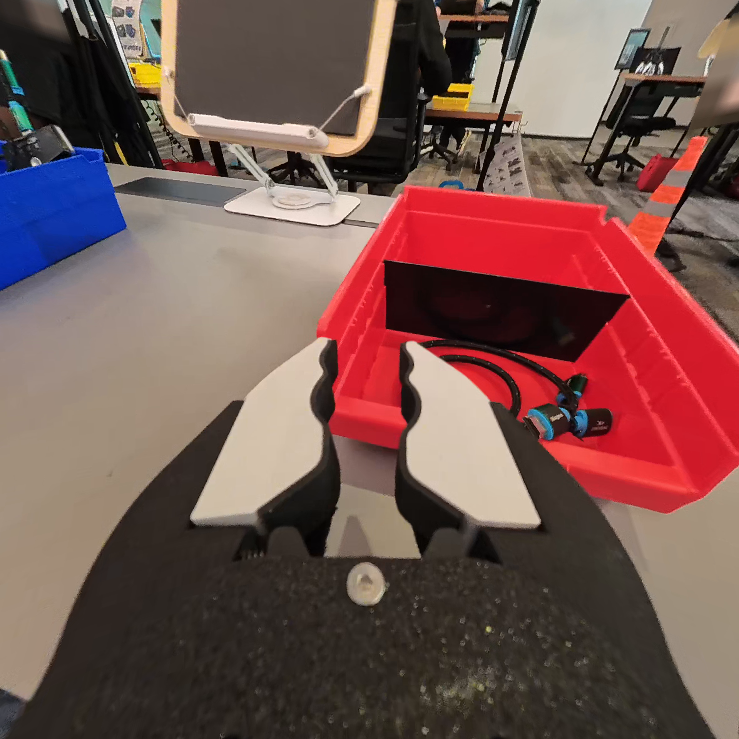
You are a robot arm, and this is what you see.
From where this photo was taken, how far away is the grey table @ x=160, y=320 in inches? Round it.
Roughly 13 inches
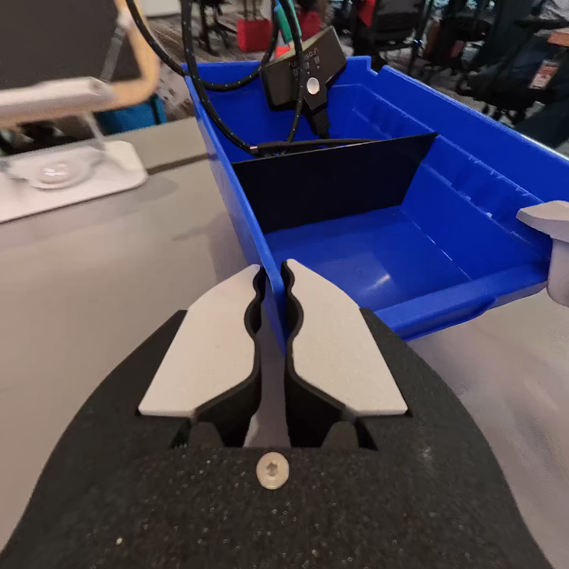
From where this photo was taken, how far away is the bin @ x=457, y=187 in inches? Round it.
Roughly 9 inches
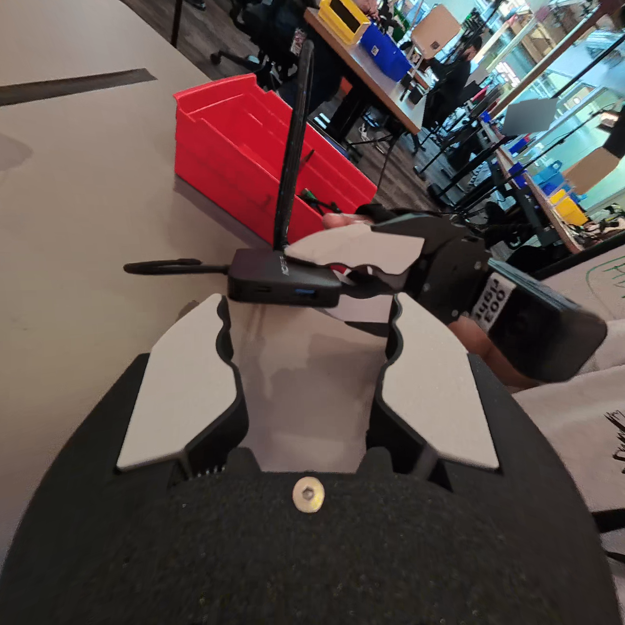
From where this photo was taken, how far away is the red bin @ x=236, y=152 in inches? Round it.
Roughly 13 inches
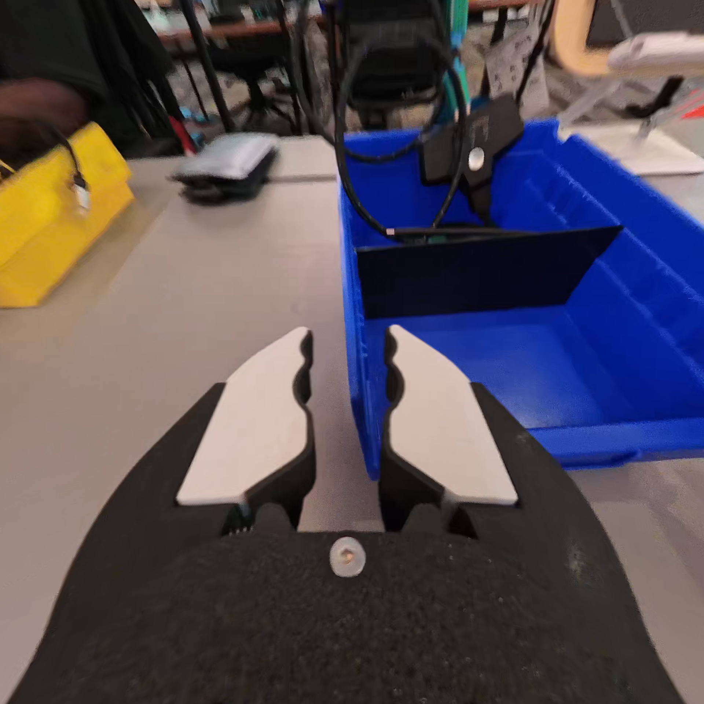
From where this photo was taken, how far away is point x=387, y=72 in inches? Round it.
Roughly 55 inches
